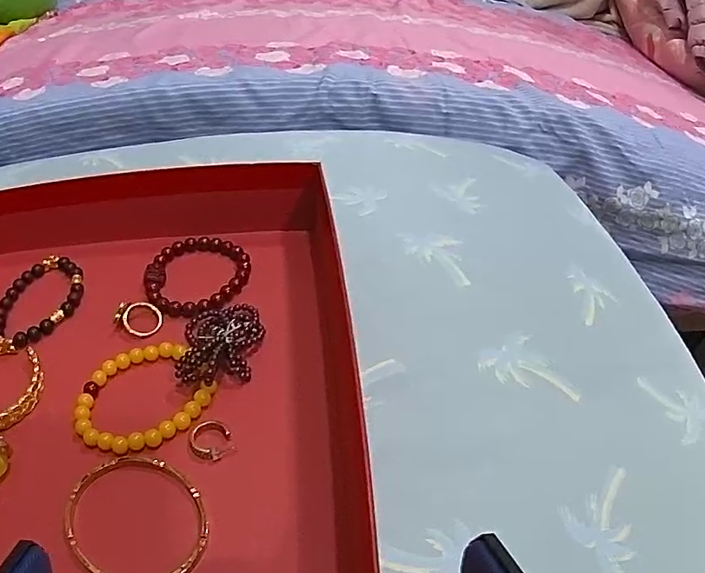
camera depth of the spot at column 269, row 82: 48.3 cm
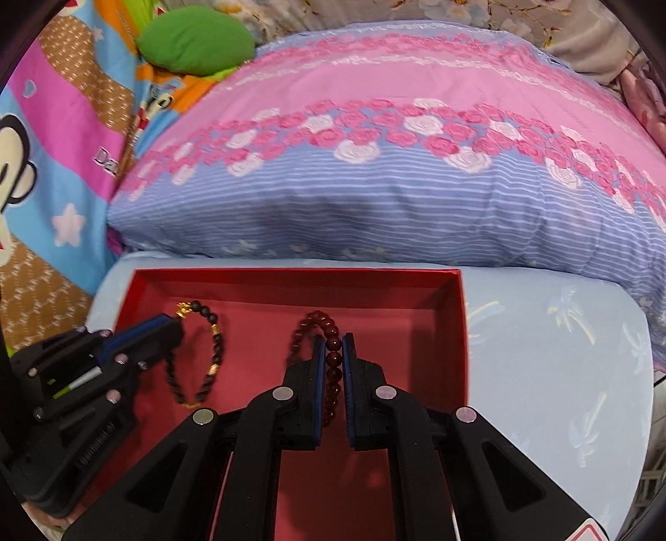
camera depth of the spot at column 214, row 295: 18.6 cm
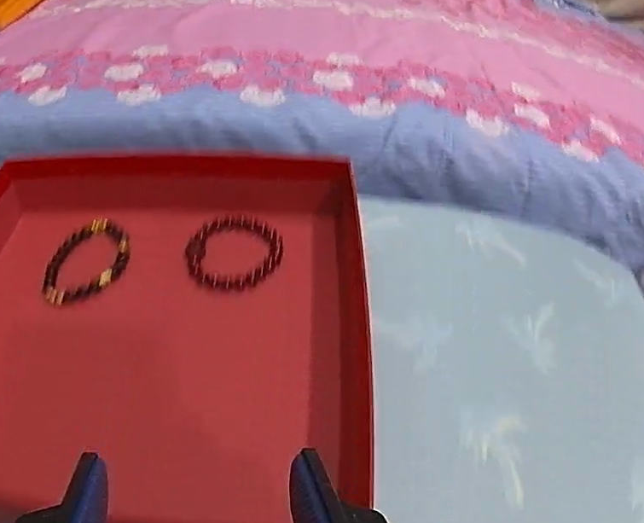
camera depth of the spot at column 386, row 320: 30.0 cm
